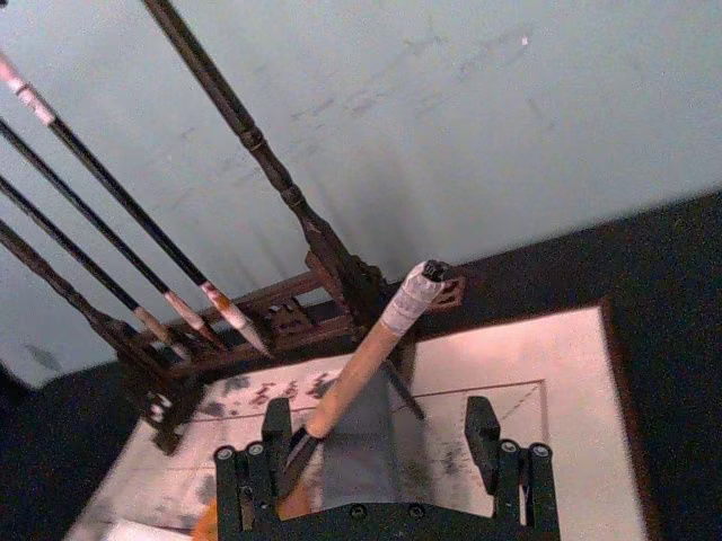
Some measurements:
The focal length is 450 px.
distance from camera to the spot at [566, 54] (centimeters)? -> Close to 28.6 cm.
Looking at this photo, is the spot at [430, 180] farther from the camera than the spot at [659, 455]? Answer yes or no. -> Yes.
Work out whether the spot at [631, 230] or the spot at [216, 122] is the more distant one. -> Probably the spot at [216, 122].
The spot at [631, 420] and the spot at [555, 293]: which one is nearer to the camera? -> The spot at [631, 420] is the nearer one.
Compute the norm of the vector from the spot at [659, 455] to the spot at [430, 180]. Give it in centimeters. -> Best guess: 24.5 cm.
